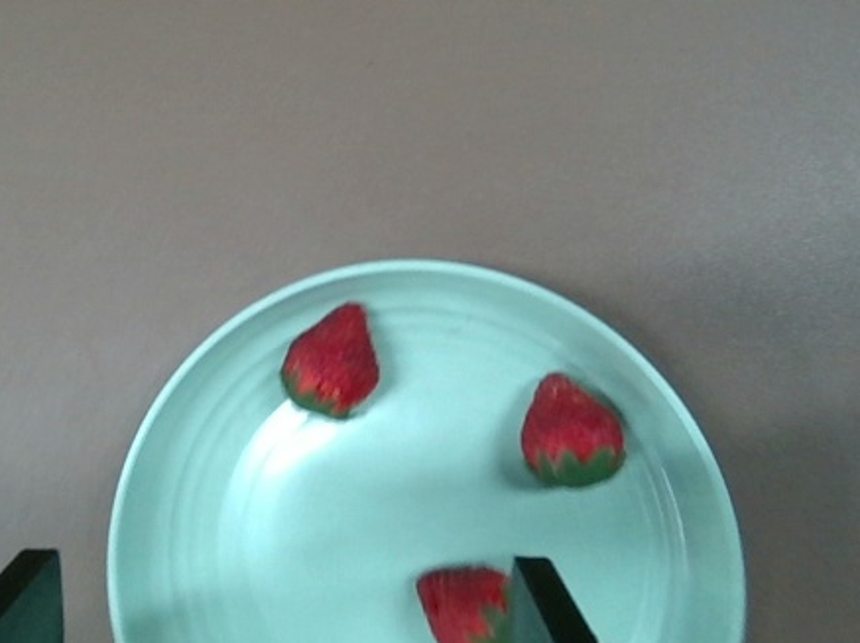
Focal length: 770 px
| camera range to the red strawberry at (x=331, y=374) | 243 mm |
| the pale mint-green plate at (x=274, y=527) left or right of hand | left |
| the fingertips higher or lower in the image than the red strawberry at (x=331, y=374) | lower |
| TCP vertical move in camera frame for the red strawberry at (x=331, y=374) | up |
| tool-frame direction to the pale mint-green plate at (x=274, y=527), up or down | down |
